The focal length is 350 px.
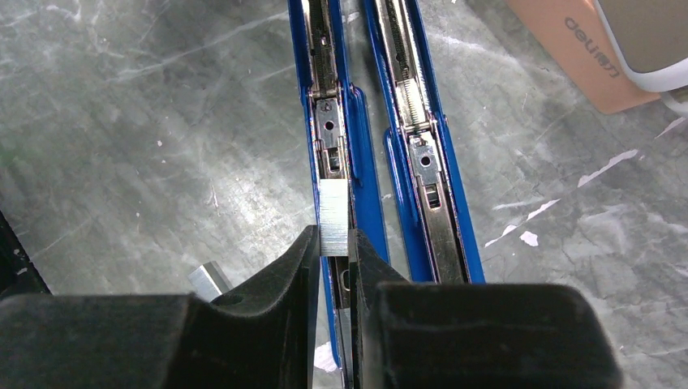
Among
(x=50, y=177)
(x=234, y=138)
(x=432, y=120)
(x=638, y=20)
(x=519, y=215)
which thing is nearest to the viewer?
(x=638, y=20)

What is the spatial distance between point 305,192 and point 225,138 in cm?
5.5

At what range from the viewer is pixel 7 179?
0.222m

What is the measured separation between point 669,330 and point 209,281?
0.232 meters

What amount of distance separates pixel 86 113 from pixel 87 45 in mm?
41

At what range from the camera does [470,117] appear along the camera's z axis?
17.6cm

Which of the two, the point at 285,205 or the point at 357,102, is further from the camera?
the point at 285,205

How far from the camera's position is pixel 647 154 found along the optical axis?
0.164 metres

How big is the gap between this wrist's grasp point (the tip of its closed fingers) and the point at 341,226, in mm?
6

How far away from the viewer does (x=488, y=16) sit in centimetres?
17.3

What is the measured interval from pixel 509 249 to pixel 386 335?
159 mm

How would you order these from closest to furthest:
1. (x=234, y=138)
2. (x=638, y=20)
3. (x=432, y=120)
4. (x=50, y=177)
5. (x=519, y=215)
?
(x=638, y=20) < (x=432, y=120) < (x=519, y=215) < (x=234, y=138) < (x=50, y=177)

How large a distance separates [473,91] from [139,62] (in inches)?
7.45

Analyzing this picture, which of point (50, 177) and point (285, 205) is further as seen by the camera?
point (50, 177)

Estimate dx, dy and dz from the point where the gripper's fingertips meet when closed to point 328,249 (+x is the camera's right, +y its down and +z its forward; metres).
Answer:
(-0.004, 0.005, 0.001)

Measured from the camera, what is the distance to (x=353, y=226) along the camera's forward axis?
158 mm

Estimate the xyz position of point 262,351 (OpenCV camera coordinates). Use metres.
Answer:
(-0.013, 0.024, 0.053)

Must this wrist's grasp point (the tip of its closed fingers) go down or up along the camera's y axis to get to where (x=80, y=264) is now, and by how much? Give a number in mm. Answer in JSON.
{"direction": "down", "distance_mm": 26}

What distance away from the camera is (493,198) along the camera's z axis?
175mm

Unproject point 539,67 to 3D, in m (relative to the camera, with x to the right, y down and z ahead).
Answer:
(0.092, -0.061, 0.170)

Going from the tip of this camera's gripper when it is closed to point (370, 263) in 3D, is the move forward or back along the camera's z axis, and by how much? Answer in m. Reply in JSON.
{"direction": "back", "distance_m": 0.049}

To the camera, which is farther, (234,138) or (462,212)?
(234,138)

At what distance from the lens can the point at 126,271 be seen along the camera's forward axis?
0.690 ft

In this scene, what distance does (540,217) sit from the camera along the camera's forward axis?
172 mm

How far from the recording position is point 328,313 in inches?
7.22

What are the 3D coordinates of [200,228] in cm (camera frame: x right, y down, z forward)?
(-8.6, 2.0, 20.1)

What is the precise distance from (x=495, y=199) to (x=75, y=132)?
0.246 m
